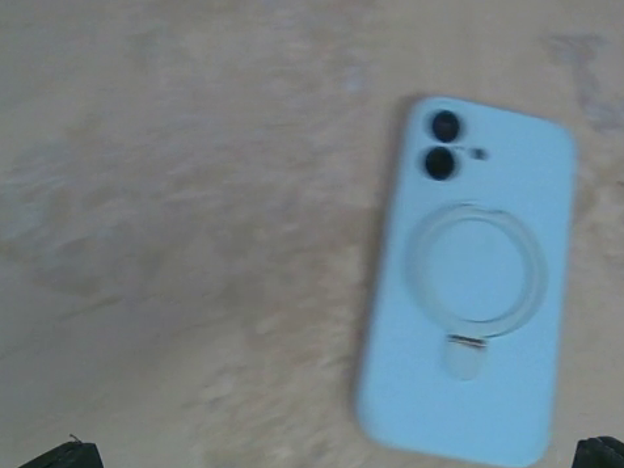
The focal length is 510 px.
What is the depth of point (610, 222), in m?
0.230
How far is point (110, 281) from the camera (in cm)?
21.3
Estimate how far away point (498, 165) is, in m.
0.220
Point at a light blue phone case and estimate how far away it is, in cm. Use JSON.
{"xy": [460, 357], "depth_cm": 20.2}
